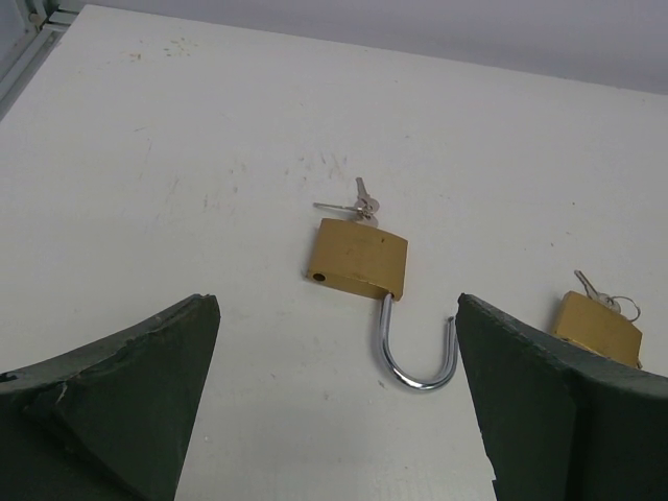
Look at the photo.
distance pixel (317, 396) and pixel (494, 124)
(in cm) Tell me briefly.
The straight-line distance between pixel (317, 396) and pixel (494, 124) is 36.6 cm.

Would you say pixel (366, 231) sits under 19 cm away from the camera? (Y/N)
N

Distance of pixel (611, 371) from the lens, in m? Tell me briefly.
The camera sees pixel (611, 371) at a depth of 0.080 m.

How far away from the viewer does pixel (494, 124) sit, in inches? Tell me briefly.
Along the camera's viewing axis, pixel (494, 124) is 17.9 in out.

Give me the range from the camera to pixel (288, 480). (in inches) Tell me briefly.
Looking through the camera, pixel (288, 480) is about 8.3 in away.

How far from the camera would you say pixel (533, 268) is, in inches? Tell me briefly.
The camera is separated from pixel (533, 268) by 13.0 in.

